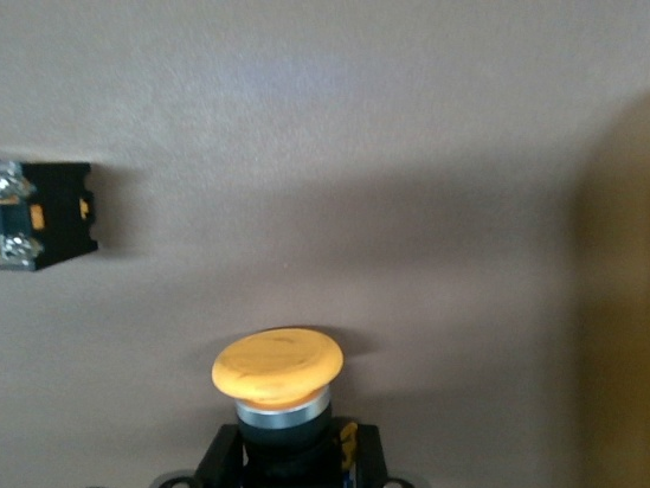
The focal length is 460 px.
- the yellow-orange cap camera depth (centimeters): 13
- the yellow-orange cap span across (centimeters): 4
